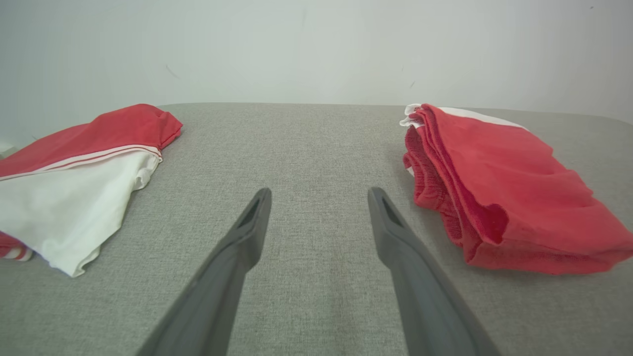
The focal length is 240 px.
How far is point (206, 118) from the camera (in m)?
0.36
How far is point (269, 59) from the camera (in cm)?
54.8
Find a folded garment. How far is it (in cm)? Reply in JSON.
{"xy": [499, 188], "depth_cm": 17.4}
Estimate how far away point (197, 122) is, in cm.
35.2
